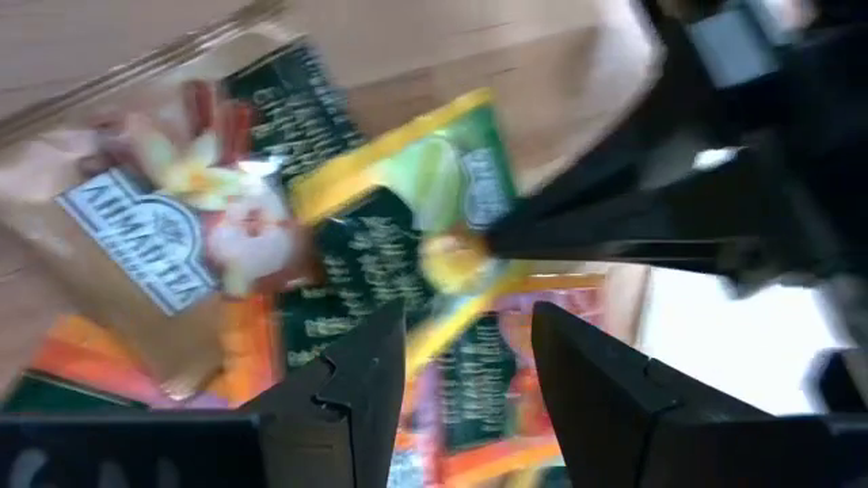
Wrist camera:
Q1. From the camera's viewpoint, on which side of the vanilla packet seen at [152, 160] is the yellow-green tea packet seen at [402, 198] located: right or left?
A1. Right.

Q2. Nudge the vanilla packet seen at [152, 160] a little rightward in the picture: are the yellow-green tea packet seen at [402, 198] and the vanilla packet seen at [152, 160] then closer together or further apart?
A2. Closer together.

